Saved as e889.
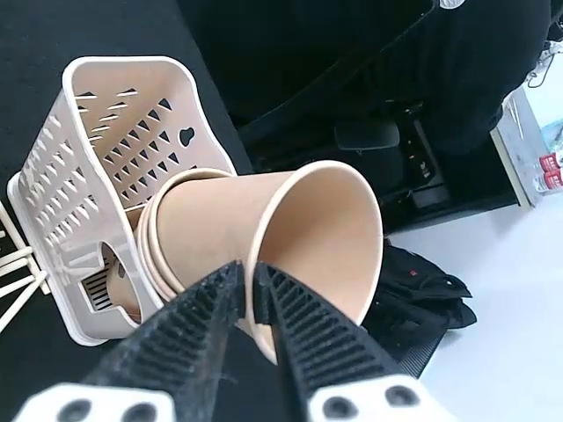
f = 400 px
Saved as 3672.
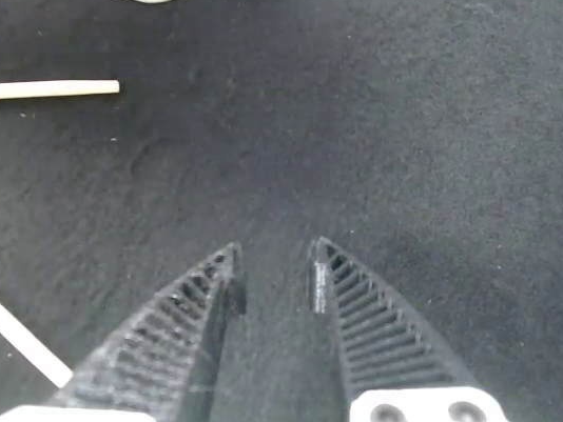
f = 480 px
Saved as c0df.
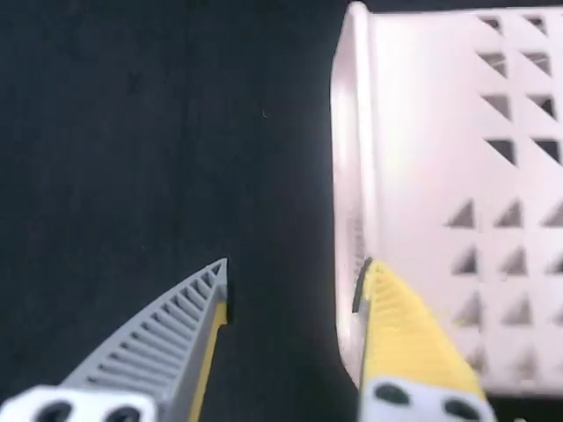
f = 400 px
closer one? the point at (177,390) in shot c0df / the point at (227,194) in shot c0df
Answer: the point at (177,390) in shot c0df
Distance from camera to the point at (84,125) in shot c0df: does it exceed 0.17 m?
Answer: yep
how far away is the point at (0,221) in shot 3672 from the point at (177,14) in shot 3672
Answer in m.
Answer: 0.106 m
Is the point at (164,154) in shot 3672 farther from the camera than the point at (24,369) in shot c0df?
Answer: nope
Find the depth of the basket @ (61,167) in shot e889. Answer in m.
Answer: 0.229 m
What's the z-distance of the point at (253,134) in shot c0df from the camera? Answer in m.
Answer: 0.214 m
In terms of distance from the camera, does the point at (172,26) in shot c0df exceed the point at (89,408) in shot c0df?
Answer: yep
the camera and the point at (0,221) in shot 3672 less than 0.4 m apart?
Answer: yep
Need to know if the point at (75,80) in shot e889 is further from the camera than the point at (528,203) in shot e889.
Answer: nope
